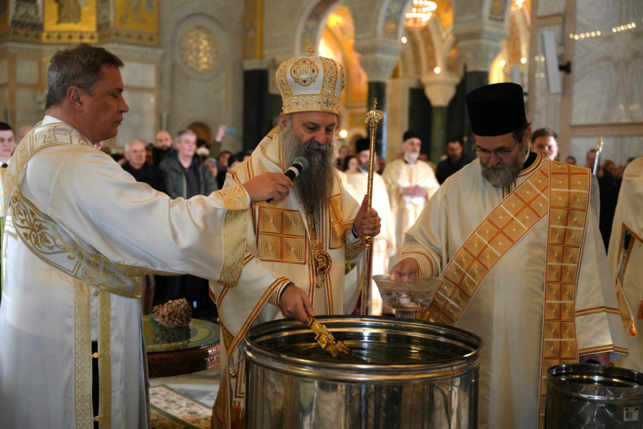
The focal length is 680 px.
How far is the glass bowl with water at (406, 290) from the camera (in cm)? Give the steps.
Edge pixels: (372, 277), (441, 281)
Real span ≈ 21.9 cm
Apparent span = sqrt((441 - 372)^2 + (281 - 277)^2) = 69 px
Depth = focal length * real span / apparent span = 680 * 21.9 / 69 = 215.8 cm
